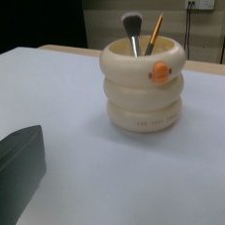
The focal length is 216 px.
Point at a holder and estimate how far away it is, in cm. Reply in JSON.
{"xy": [143, 83], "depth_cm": 23.2}
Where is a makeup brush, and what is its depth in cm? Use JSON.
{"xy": [133, 30], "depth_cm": 27.2}
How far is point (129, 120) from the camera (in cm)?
26.8
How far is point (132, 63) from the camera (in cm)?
22.6
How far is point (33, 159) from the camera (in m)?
0.078
